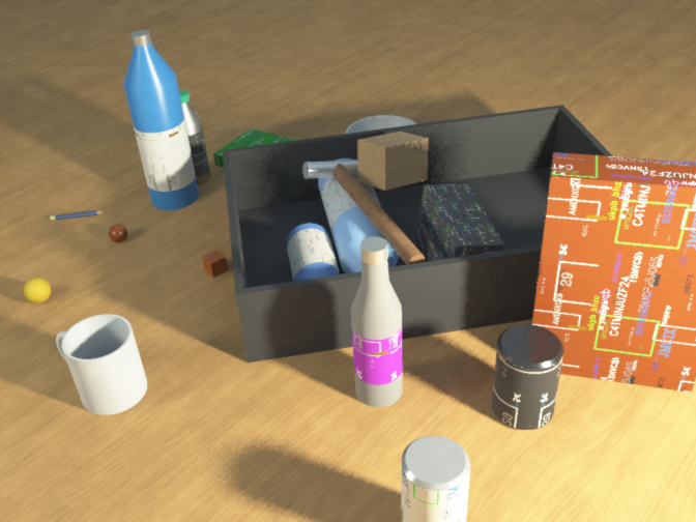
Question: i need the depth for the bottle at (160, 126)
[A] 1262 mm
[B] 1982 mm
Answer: [A] 1262 mm

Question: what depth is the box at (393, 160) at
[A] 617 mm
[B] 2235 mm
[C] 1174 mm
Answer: [C] 1174 mm

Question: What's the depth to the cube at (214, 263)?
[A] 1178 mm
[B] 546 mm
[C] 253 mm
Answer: [A] 1178 mm

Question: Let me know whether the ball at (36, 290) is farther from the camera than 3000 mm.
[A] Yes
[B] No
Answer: [B] No

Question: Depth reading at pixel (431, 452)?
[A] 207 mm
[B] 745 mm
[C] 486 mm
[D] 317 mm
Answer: [B] 745 mm

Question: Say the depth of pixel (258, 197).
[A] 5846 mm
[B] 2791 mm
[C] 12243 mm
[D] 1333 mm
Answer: [D] 1333 mm

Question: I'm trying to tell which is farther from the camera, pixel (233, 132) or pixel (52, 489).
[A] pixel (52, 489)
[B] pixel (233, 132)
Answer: [B] pixel (233, 132)

